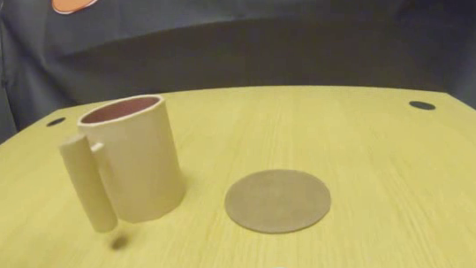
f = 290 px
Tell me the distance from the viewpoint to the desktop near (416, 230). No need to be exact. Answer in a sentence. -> It's 18 centimeters away.
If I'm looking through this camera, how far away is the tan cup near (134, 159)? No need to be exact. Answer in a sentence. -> The depth is 20 centimeters.
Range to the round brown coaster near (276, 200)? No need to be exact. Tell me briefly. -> Close to 23 centimeters.
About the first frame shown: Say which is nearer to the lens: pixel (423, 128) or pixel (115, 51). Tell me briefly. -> Pixel (423, 128), by the look of it.
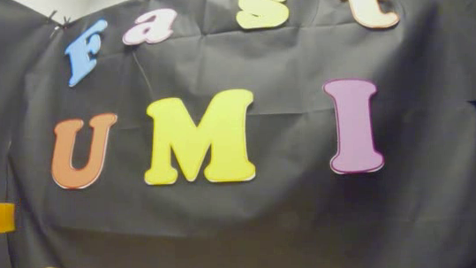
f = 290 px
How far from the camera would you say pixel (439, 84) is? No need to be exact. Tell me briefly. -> About 76 centimeters.
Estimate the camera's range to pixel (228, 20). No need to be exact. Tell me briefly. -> 107 centimeters from the camera.
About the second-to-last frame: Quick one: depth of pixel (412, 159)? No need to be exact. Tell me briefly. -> 28 centimeters.
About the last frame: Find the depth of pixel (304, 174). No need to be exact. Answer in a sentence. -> I'd say 76 centimeters.
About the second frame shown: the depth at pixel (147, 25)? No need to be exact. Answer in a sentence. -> Its depth is about 119 centimeters.
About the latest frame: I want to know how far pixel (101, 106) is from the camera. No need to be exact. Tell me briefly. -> About 104 centimeters.
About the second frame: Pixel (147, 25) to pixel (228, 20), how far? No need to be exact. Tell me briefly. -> roughly 40 centimeters
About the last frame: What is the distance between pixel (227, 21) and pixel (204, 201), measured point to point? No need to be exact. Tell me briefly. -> Best guess: 78 centimeters.
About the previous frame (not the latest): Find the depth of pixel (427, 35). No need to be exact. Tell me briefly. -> Roughly 51 centimeters.
